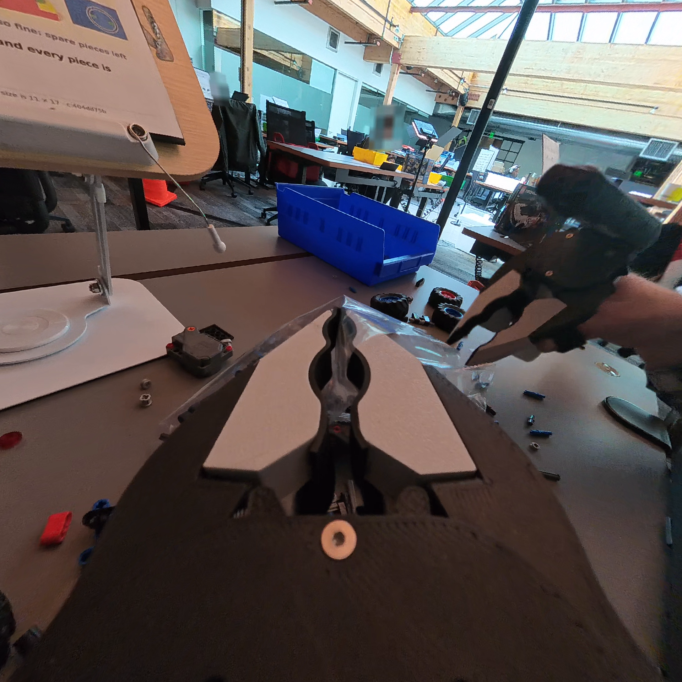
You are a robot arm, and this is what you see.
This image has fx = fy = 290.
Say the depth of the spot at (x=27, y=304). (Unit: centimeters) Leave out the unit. 28.3
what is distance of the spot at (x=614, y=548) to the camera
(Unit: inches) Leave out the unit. 8.7
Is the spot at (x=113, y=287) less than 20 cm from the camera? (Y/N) N.
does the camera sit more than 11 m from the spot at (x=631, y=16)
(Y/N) N.
